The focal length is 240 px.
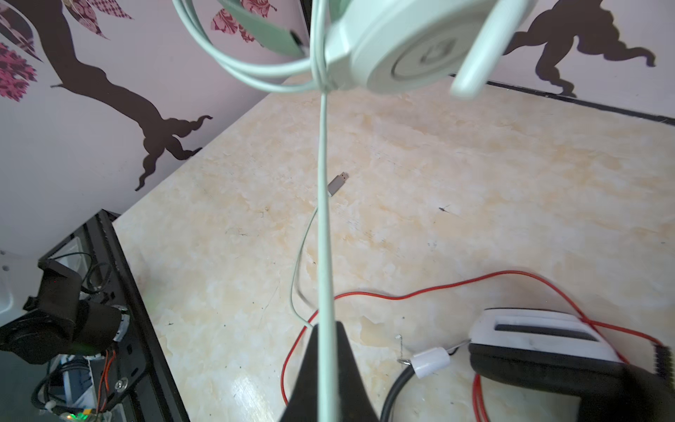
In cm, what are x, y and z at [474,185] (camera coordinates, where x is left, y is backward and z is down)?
(-22.7, -36.3, -2.1)

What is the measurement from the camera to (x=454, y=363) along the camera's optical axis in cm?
25.6

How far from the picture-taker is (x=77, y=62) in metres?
0.438

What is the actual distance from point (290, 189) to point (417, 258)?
0.250 metres

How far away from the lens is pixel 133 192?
0.594 metres

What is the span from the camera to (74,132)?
474 millimetres

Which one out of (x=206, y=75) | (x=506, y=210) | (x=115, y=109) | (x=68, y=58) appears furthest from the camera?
(x=206, y=75)

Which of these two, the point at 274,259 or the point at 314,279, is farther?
the point at 274,259

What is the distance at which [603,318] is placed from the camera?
0.248 metres

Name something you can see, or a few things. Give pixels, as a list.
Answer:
- cord (323,218)

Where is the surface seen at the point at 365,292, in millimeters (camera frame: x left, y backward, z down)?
(-51, -318, 116)

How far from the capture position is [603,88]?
0.399m

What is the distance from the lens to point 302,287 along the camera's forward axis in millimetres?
343

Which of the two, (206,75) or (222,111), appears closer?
(206,75)

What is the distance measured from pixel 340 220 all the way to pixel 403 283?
131 mm

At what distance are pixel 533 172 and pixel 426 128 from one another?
17.8cm

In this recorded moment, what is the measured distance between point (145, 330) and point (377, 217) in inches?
15.54

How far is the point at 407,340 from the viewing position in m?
0.278
